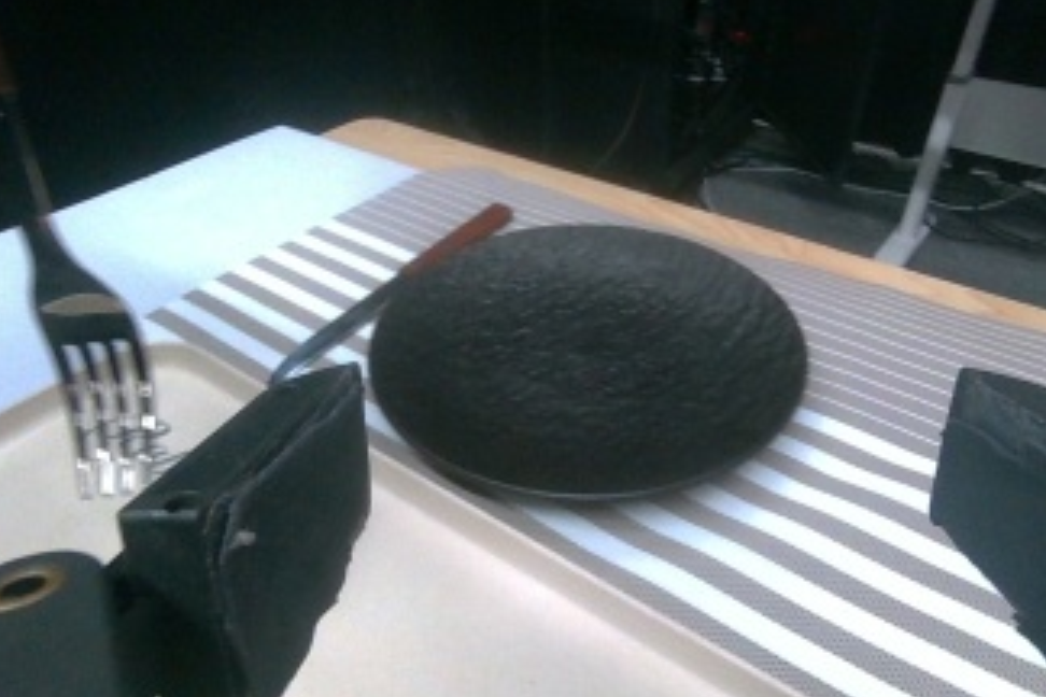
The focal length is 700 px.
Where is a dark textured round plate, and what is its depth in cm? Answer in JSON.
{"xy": [589, 356], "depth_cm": 35.0}
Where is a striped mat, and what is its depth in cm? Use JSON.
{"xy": [899, 466], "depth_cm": 30.5}
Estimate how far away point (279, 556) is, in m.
0.070
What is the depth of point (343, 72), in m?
1.295
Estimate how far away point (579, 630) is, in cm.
24.3
